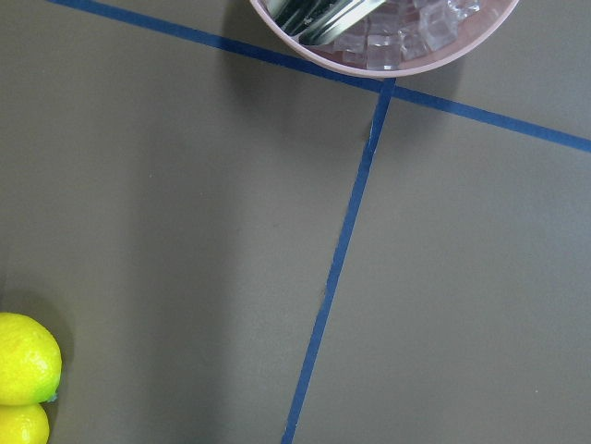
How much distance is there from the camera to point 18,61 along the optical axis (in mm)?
362

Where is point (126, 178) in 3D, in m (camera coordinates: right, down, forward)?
(-0.149, -0.037, 0.376)

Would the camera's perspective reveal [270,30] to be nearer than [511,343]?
Yes

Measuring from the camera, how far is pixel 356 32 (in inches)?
12.21

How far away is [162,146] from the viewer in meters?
0.373

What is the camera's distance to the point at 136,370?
397mm

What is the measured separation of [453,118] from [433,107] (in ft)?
0.067

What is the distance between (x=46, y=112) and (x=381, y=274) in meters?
0.327

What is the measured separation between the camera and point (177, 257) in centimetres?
38.5

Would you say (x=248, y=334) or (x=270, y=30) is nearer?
(x=270, y=30)

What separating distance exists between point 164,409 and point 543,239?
0.384 meters

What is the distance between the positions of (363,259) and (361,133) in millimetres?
112

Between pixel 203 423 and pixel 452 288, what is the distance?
26.5cm

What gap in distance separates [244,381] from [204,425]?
0.192 feet

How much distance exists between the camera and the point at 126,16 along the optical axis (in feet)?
1.177

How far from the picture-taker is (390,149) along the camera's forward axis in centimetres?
37.5

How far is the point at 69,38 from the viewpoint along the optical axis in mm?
360

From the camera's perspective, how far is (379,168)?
0.377 m

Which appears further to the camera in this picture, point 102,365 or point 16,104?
point 102,365

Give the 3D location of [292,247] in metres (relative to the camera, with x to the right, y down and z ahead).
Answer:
(-0.004, 0.024, 0.385)

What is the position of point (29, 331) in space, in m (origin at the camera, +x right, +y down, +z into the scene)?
(-0.226, 0.094, 0.360)
